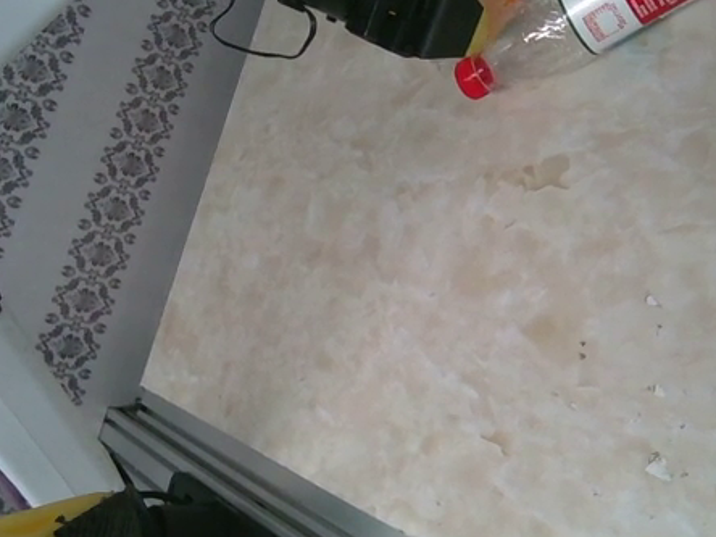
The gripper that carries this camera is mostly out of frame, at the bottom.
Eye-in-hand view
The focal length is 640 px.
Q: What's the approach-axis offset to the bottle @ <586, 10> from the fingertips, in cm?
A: That'd be 37.4cm.
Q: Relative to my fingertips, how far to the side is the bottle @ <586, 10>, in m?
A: Something like 0.092m right.
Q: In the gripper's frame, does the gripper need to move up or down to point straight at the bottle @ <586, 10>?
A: Move the gripper up.
